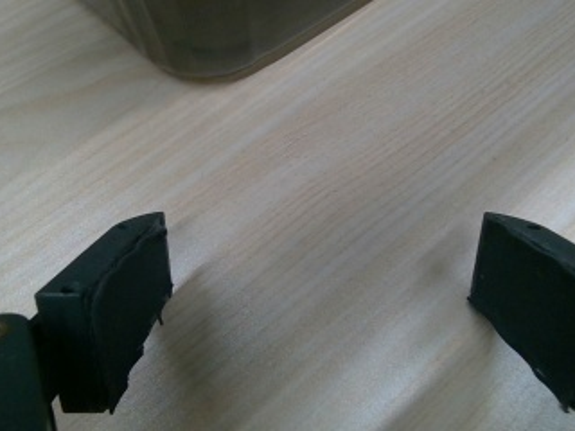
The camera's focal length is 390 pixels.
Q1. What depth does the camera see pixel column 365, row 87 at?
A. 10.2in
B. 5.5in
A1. B. 5.5in

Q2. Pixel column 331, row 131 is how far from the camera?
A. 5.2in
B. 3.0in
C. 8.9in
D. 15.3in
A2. A. 5.2in

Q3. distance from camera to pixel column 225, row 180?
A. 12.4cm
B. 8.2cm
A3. A. 12.4cm

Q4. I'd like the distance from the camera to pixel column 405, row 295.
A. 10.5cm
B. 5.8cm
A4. A. 10.5cm

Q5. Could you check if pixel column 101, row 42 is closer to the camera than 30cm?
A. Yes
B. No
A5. A. Yes

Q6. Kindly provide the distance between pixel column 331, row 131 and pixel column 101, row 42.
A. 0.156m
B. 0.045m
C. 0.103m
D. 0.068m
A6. C. 0.103m

